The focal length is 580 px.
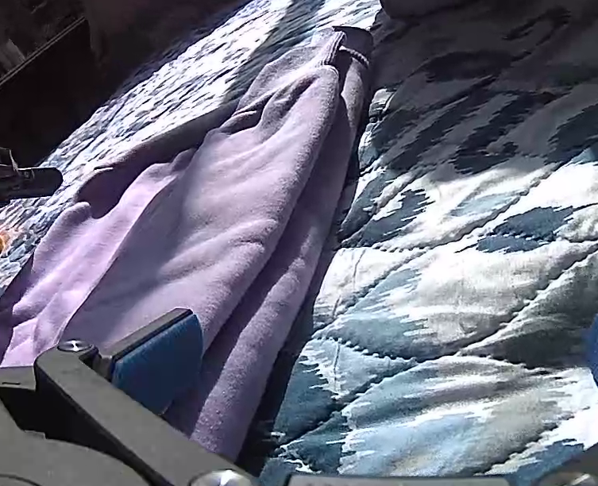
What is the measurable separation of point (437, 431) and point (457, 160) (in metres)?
0.118

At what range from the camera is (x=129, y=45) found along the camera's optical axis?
1385 mm

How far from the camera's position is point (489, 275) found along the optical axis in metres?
0.166

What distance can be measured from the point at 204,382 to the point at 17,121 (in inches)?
66.45

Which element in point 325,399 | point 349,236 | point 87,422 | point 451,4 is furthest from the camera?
point 451,4

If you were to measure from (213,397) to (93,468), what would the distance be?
113 millimetres

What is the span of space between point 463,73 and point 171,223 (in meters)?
0.161

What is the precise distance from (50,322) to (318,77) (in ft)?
0.675

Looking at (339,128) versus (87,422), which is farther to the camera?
(339,128)

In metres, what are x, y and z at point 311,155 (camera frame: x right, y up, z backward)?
(0.005, 0.037, -0.250)

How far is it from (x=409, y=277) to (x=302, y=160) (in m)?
0.080

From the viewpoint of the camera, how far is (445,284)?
176 mm

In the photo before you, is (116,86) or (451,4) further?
(116,86)

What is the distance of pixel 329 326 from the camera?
19.7 centimetres

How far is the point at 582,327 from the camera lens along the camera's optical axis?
0.130m

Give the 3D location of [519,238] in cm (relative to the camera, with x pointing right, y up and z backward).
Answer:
(6.6, 0.1, -16.9)

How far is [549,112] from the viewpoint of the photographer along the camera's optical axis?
0.208 metres

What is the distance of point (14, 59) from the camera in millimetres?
1642

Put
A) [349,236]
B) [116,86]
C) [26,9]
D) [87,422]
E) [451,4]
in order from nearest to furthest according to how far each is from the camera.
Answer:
1. [87,422]
2. [349,236]
3. [451,4]
4. [116,86]
5. [26,9]

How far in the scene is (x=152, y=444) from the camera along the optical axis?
6.9cm

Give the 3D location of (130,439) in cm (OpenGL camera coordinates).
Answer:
(-2.1, -2.4, -6.9)

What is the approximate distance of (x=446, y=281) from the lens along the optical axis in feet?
0.580

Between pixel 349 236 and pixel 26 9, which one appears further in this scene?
pixel 26 9
